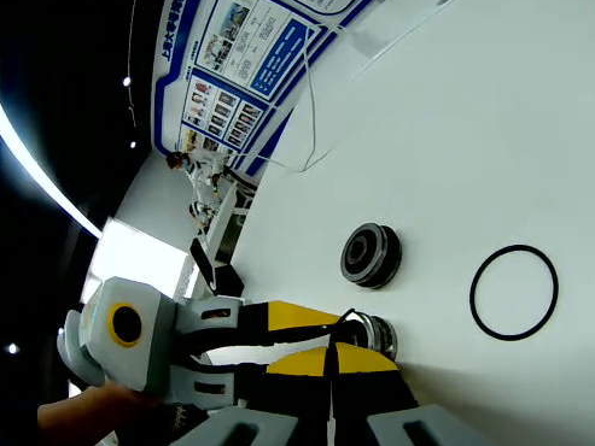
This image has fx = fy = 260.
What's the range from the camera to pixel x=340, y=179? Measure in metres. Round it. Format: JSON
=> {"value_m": 0.29}
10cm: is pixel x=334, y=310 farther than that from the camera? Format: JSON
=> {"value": true}
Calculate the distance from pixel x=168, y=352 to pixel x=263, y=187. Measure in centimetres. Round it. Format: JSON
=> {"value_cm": 59}
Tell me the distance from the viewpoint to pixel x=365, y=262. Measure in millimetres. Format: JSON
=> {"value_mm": 153}
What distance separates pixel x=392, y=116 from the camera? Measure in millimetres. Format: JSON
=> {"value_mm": 237}
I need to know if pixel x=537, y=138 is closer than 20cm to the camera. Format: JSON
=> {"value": true}
